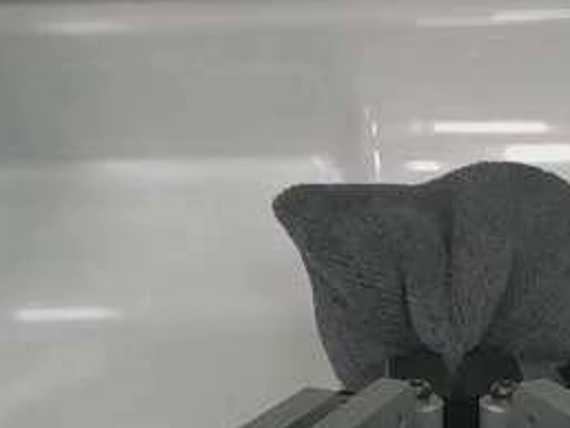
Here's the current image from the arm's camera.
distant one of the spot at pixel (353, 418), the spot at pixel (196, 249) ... The spot at pixel (196, 249)
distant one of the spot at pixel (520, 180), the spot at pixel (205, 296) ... The spot at pixel (205, 296)
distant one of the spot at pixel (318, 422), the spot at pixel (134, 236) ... The spot at pixel (134, 236)
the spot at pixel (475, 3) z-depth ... 36.7 cm
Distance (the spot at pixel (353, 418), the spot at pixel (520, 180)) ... 9.7 cm
